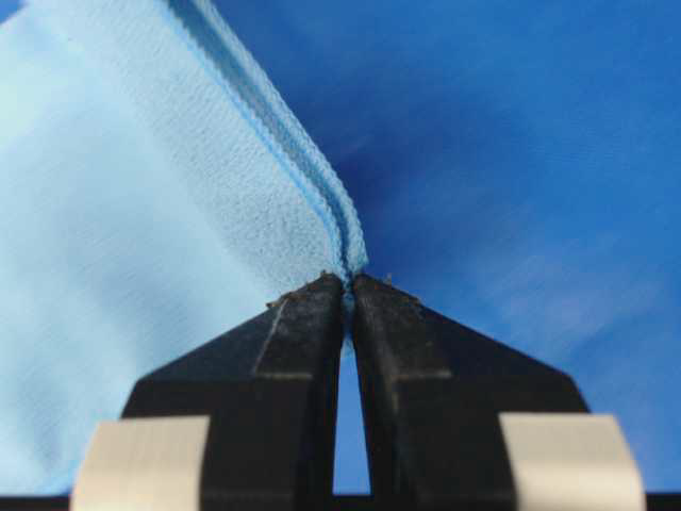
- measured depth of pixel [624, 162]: 22.9 centimetres.
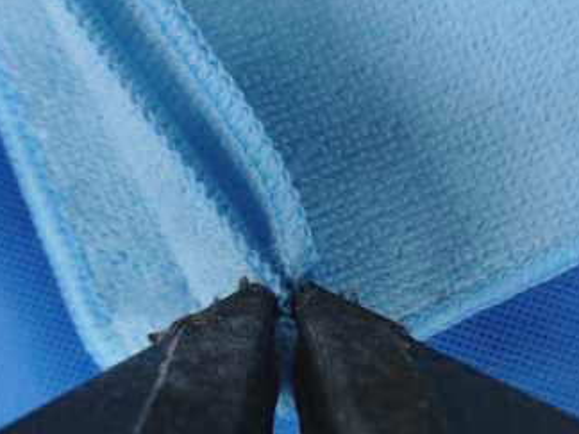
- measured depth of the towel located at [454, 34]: 19.9 centimetres.
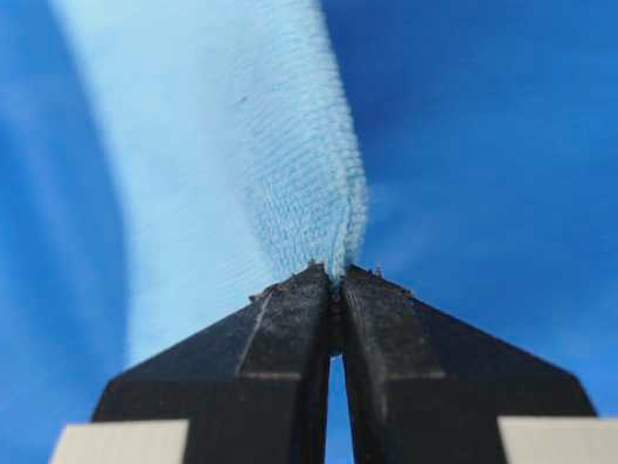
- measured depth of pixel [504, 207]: 30.9 centimetres.
